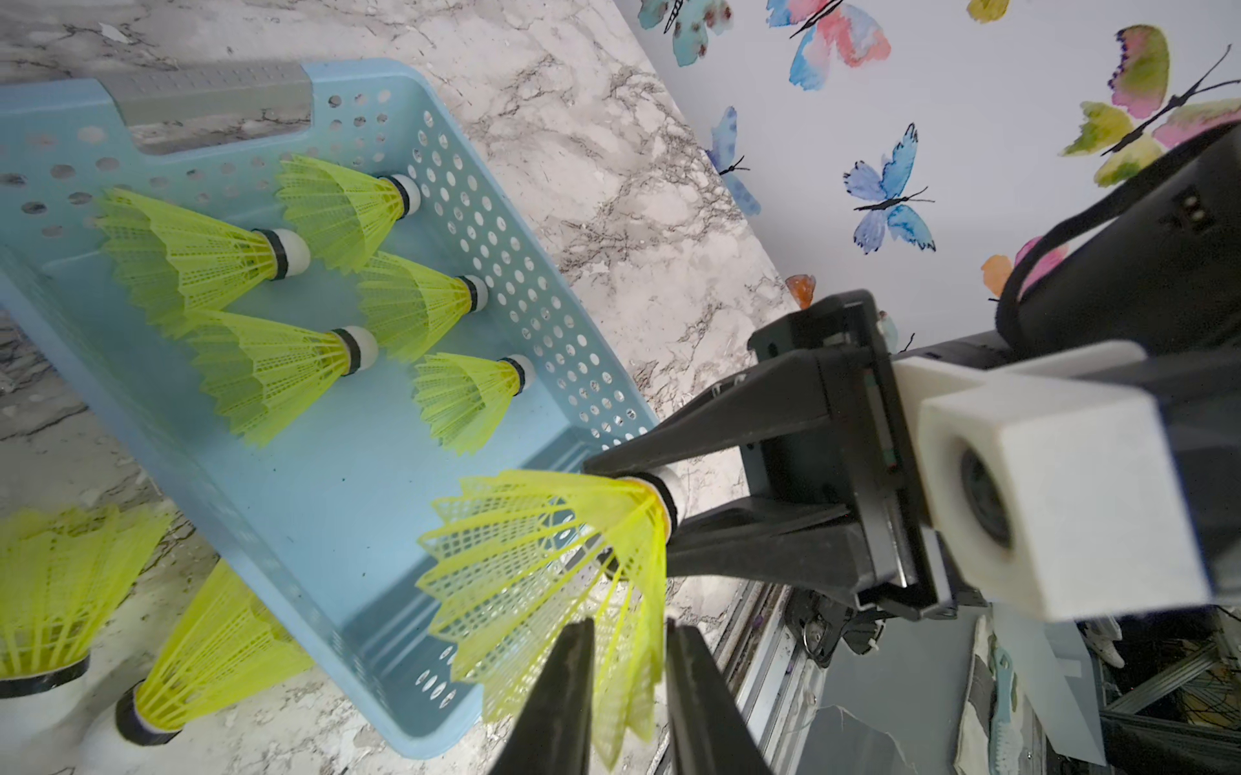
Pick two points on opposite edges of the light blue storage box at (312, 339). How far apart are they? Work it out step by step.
Actual size ≈ 21.9 cm
Endpoints: (155, 479), (494, 180)
Size in pixels = sqrt((494 - 155)^2 + (479 - 180)^2) = 452 px
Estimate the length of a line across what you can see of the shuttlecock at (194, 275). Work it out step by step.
Actual size ≈ 5.9 cm
Endpoints: (180, 336), (209, 217)
Size in pixels = sqrt((209 - 180)^2 + (336 - 217)^2) = 122 px
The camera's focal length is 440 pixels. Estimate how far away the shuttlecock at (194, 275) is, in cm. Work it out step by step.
Depth = focal length * actual size / size in pixels = 440 * 5.9 / 122 = 21.3 cm
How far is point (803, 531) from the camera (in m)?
0.130
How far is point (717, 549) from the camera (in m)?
0.138
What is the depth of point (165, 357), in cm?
22.9
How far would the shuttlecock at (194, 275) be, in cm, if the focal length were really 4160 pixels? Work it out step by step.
Depth = focal length * actual size / size in pixels = 4160 * 5.9 / 122 = 201.2 cm
